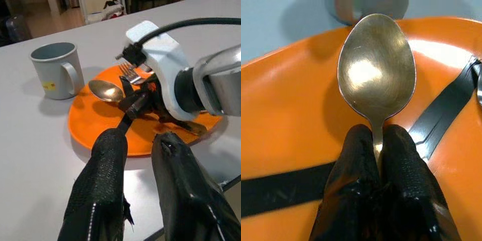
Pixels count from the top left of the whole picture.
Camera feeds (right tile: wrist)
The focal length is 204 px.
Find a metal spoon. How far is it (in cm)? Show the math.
Position in the image: (376, 70)
Opposite edges: (350, 104), (415, 72)
Span in the image = sqrt((415 - 350)^2 + (104 - 72)^2) = 72 px
Actual span: about 3.9 cm
Depth = focal length * actual span / span in the image = 204 * 3.9 / 72 = 11.1 cm
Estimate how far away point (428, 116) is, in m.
0.119
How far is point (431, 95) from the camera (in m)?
0.125
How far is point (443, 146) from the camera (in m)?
0.113
